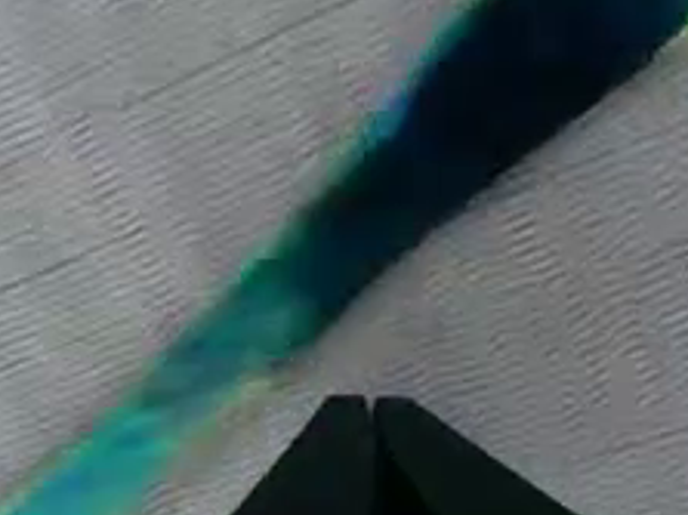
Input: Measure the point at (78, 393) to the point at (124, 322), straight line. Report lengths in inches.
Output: 0.4 in
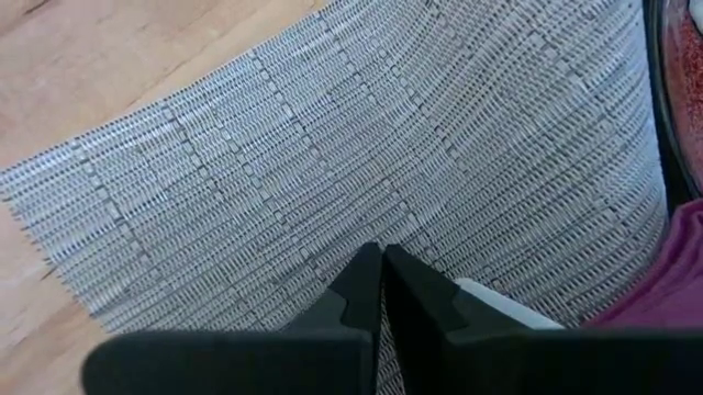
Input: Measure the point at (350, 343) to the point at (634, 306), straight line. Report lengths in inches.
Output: 4.0 in
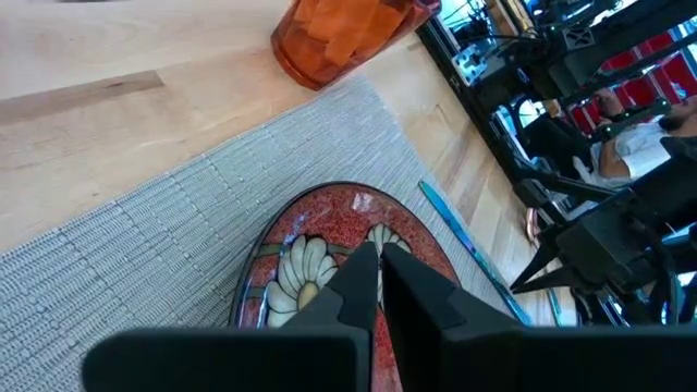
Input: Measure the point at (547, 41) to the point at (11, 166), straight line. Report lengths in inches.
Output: 22.4 in
